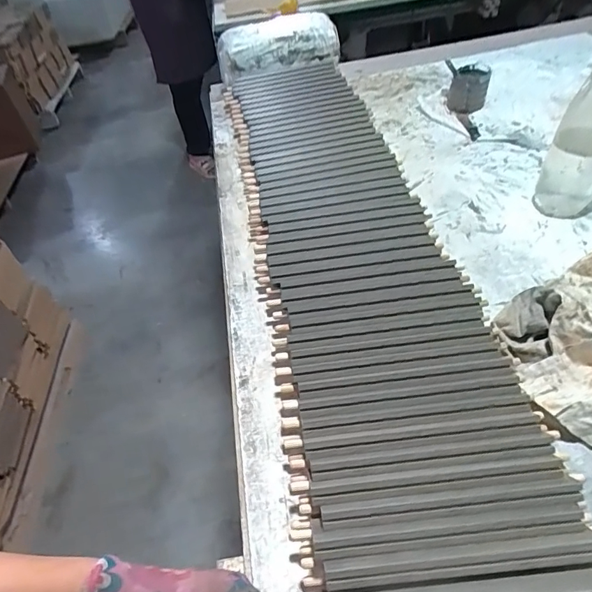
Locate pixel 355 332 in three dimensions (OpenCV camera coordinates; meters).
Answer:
(0.061, 0.040, 0.474)

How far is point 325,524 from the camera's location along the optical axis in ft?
1.113

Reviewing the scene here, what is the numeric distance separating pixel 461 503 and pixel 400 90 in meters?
0.794

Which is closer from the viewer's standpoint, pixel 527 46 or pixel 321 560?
pixel 321 560

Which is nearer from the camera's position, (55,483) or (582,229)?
(582,229)

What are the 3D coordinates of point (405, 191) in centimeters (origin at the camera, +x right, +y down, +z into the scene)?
(14.5, -13.6, 63.6)

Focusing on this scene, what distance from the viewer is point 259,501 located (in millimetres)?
405

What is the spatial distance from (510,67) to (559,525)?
0.836 meters

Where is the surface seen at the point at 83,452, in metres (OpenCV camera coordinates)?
(-0.799, 0.589, 1.600)

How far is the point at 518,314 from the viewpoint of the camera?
495mm

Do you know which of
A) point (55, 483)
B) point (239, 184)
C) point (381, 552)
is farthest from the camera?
point (55, 483)

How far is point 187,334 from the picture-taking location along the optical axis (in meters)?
1.997

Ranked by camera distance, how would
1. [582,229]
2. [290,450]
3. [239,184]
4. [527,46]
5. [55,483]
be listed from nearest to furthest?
[290,450] → [582,229] → [239,184] → [527,46] → [55,483]

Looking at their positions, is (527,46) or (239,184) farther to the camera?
(527,46)

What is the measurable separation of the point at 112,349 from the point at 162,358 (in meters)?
0.233

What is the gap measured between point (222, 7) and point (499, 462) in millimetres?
1487

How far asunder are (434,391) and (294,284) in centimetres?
20.4

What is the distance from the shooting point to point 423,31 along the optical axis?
6.939ft

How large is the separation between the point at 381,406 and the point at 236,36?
31.58 inches

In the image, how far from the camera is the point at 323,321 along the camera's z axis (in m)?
0.487

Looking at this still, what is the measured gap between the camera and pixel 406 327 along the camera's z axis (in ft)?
1.552

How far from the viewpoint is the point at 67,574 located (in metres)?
0.287

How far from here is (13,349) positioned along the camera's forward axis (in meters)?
1.522
